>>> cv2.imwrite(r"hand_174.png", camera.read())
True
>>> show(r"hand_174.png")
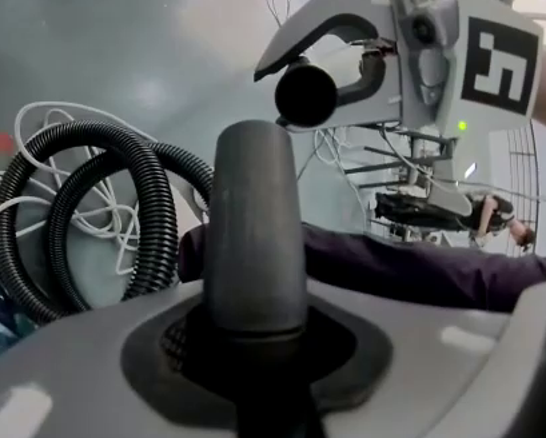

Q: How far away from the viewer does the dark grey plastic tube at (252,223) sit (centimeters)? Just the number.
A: 8.3
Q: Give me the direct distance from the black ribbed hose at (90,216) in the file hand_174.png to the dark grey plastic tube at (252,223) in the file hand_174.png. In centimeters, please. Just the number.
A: 38.0
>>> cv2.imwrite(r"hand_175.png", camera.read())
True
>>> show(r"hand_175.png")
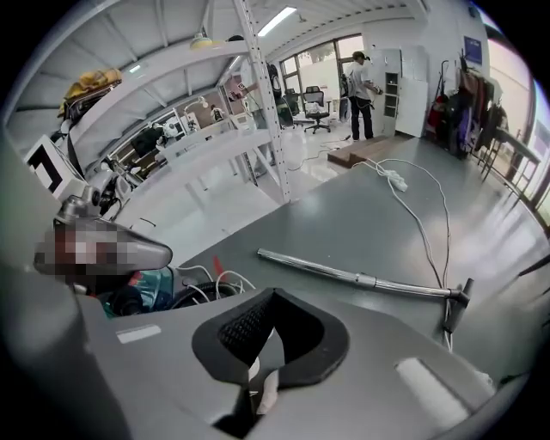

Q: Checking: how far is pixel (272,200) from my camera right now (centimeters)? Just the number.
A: 96.2
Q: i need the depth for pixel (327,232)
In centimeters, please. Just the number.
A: 54.6
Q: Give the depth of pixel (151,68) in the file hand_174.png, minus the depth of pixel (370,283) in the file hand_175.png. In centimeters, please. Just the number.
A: -5.8
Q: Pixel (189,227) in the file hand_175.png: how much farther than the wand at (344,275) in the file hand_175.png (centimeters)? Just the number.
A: 55.2
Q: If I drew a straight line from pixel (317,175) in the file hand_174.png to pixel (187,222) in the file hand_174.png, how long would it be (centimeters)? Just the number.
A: 72.3
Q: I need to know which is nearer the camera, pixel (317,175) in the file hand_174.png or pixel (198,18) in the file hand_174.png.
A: pixel (198,18) in the file hand_174.png
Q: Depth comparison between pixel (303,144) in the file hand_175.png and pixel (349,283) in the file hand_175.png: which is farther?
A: pixel (303,144) in the file hand_175.png
